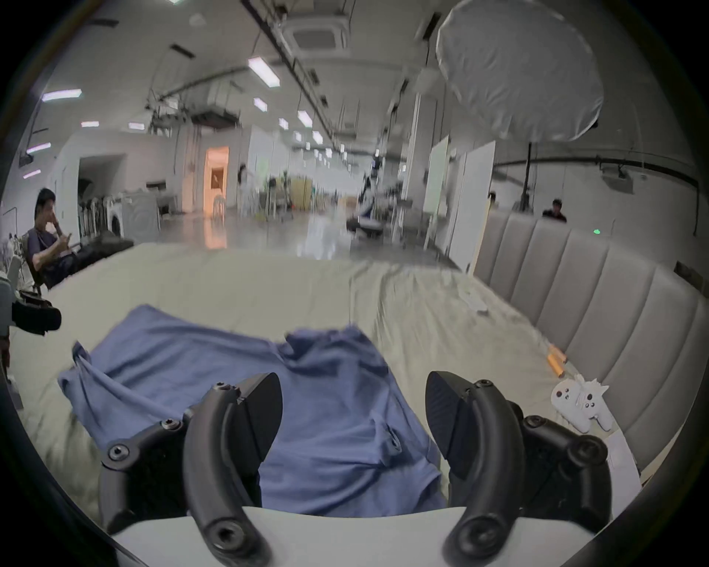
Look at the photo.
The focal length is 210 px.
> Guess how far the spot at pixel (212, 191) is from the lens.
~577.6 cm
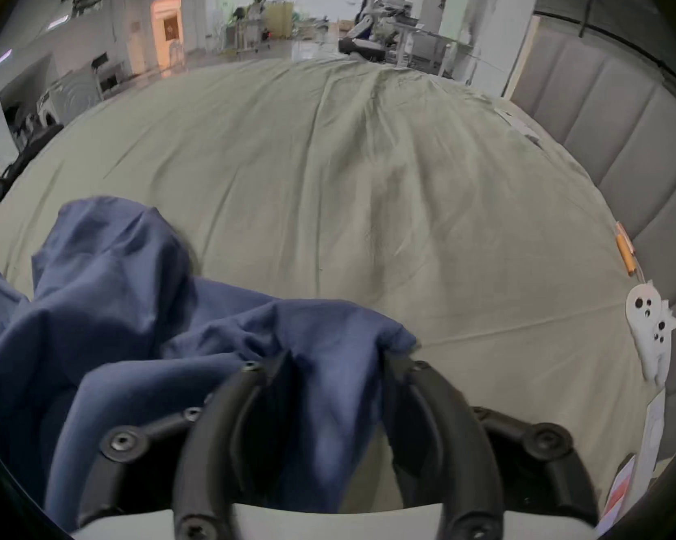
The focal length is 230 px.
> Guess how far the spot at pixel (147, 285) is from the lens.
~10.2 cm
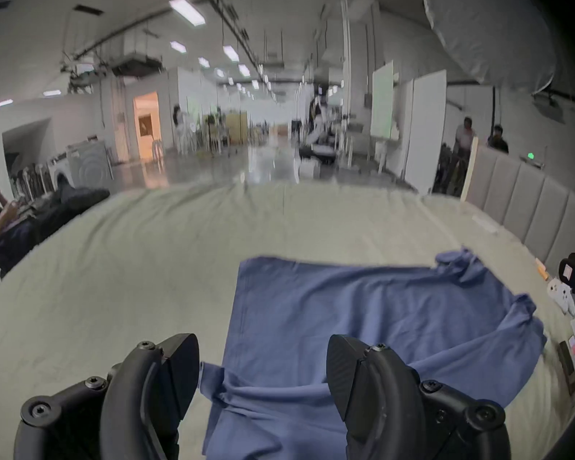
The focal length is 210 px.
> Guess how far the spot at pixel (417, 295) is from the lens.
~32.2 cm
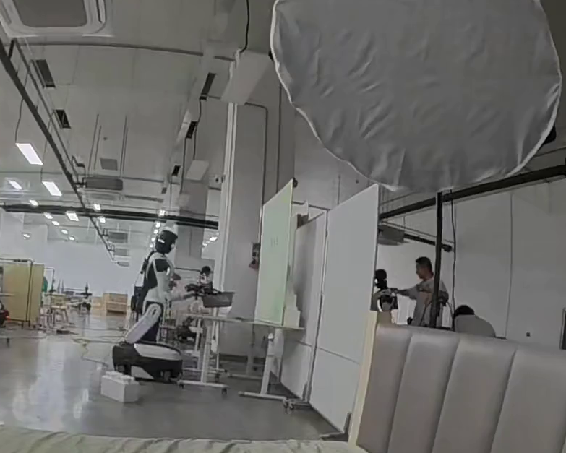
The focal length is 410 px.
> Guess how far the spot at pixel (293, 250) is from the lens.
~454.5 cm
